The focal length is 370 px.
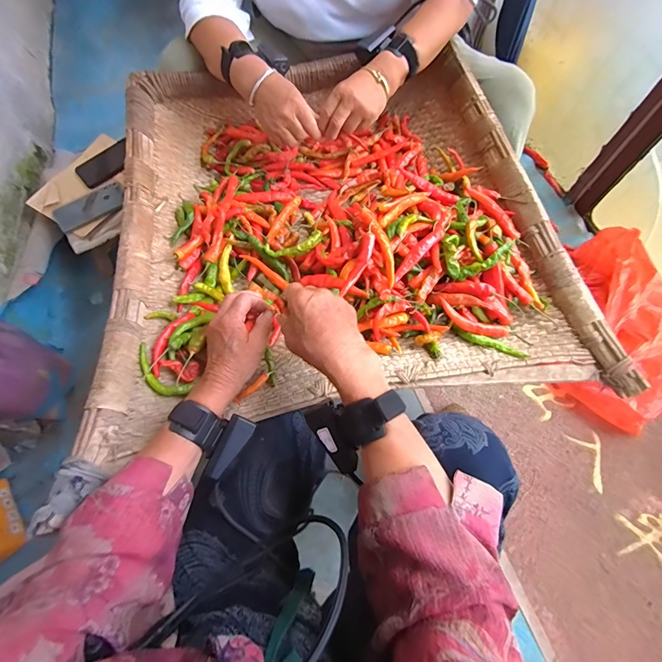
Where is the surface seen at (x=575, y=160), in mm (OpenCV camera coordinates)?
(684, -483, 1028)

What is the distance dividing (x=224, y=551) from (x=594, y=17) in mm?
1319

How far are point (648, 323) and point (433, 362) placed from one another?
0.70m

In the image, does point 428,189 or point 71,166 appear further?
point 71,166

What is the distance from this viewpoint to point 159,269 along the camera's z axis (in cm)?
51.9

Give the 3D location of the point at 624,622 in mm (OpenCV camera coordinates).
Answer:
(516, 510, 702)

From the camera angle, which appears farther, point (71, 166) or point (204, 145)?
point (71, 166)

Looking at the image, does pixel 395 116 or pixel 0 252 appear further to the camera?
pixel 0 252

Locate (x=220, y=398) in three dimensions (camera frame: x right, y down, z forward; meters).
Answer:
(-0.124, 0.074, 0.413)

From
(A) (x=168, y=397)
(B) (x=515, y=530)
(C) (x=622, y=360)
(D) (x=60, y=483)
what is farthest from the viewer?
(B) (x=515, y=530)

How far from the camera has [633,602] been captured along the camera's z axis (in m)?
0.72

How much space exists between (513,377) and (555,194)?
2.804 ft

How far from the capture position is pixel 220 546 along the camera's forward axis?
416mm

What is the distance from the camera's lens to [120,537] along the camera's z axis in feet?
1.05

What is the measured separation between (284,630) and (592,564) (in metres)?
0.68

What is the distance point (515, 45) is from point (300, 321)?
1173mm

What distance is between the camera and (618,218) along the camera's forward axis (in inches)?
38.73

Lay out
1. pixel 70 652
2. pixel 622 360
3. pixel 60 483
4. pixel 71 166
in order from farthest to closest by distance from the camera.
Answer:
pixel 71 166
pixel 622 360
pixel 60 483
pixel 70 652

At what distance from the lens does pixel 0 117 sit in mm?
900

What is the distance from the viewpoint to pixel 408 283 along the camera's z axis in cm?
51.8

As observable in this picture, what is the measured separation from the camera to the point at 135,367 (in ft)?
1.44

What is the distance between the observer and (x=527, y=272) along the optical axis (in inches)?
21.29

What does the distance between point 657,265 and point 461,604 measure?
105.1cm
